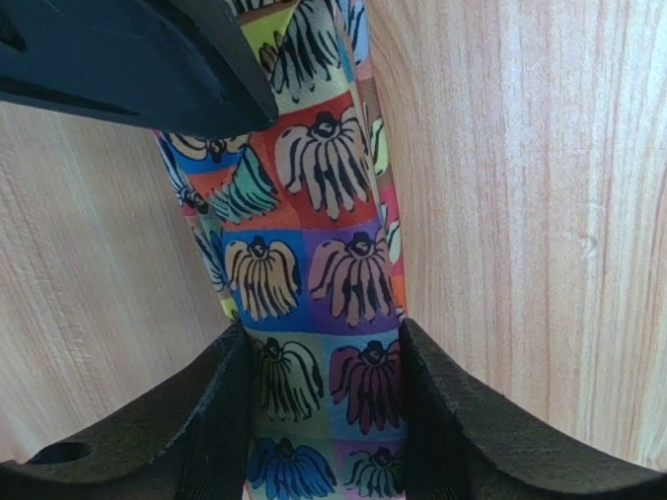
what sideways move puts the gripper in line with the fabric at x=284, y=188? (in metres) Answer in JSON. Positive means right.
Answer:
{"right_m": -0.007}
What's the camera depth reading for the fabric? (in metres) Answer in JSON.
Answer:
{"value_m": 0.109}
